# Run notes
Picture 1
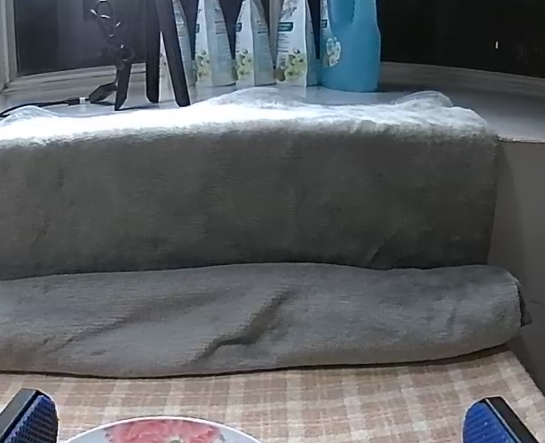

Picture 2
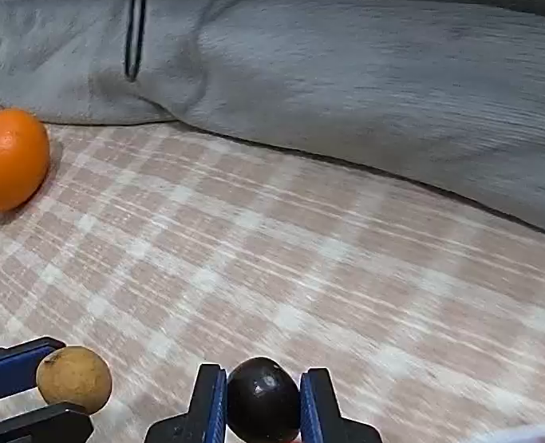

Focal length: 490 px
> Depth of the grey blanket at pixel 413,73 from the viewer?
19.7cm, roughly.
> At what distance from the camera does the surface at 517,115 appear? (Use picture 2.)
Around 17.9cm.
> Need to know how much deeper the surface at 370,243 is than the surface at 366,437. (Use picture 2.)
Close to 13.1cm.
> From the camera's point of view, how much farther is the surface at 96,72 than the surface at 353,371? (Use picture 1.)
About 69.4cm further away.
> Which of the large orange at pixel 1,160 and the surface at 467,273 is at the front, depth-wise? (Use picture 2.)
I'd say the surface at 467,273.
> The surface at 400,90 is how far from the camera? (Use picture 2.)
That's 19.9cm.
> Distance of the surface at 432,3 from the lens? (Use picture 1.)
That's 109.2cm.
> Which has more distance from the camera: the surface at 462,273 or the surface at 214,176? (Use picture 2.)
The surface at 214,176, it's more distant.
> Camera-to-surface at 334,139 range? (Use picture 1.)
Approximately 39.2cm.
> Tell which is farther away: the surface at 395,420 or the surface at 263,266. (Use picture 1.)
The surface at 263,266 sits farther back.
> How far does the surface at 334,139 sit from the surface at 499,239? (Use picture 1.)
It comes to 18.9cm.
